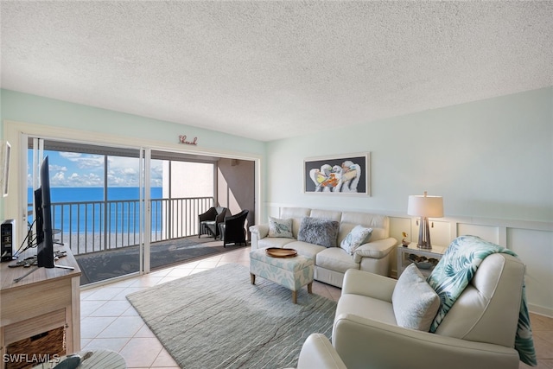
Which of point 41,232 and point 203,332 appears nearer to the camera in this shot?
point 41,232

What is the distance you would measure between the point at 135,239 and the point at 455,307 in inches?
199

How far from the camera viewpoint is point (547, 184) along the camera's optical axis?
2279 mm

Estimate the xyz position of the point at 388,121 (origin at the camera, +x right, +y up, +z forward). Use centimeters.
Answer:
(171, 96, 334)

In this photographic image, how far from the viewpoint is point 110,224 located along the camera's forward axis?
439 cm

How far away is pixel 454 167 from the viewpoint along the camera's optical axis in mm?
2801

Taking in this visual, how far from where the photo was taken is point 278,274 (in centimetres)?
257

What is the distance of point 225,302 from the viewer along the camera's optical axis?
8.23 feet

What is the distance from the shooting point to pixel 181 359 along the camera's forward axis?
5.49 feet

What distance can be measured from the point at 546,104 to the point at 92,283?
570 centimetres

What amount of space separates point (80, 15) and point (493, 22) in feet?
8.32

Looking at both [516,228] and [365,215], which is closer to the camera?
[516,228]

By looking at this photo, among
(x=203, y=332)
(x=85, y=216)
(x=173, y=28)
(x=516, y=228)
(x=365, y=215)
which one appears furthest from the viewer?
(x=85, y=216)

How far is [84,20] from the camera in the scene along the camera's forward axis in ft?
4.45

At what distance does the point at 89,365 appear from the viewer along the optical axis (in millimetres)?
1005

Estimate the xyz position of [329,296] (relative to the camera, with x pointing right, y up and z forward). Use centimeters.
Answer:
(65, -138, 269)

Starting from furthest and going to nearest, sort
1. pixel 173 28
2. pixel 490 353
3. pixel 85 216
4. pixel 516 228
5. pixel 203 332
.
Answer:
pixel 85 216
pixel 516 228
pixel 203 332
pixel 173 28
pixel 490 353

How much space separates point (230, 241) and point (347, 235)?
2712 millimetres

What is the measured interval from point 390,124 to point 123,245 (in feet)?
17.9

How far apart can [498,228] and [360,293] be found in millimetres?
1993

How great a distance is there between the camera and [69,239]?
157 inches

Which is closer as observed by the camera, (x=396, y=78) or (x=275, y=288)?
(x=396, y=78)

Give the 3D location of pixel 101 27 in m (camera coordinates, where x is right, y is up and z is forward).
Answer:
(-1.13, 1.02, 1.41)
